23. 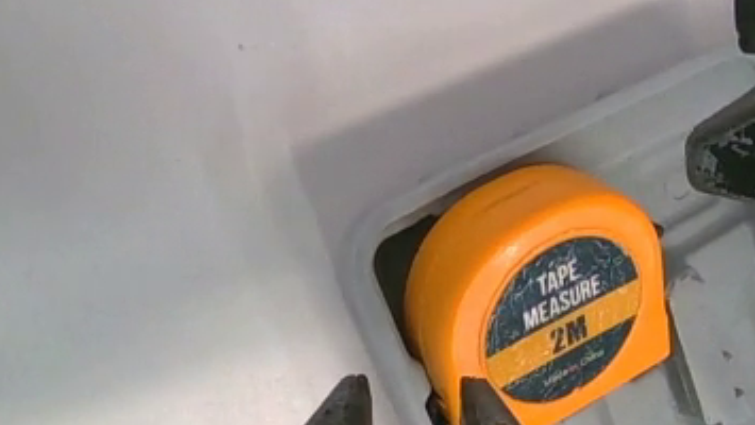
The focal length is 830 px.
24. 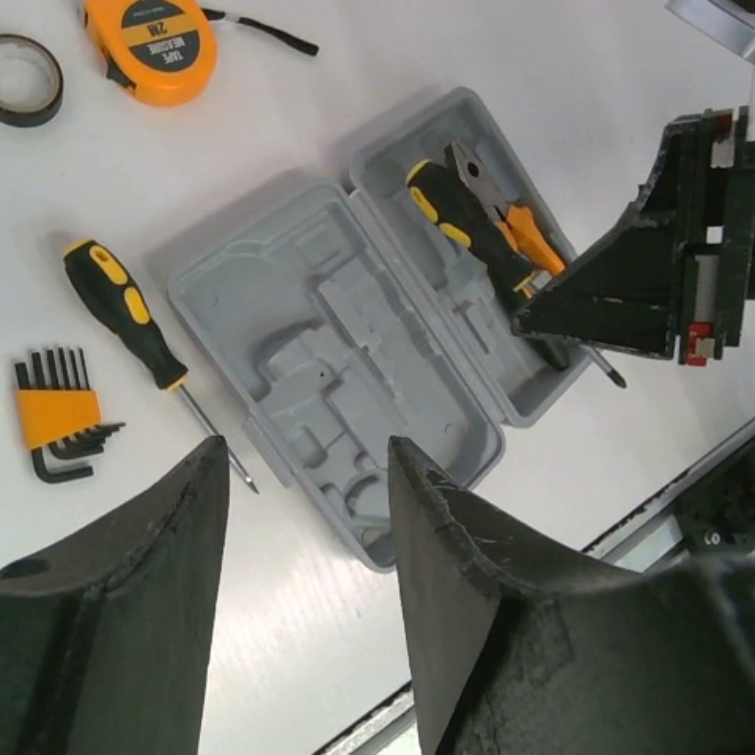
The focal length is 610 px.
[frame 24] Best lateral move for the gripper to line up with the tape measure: left.
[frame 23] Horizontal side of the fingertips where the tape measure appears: right
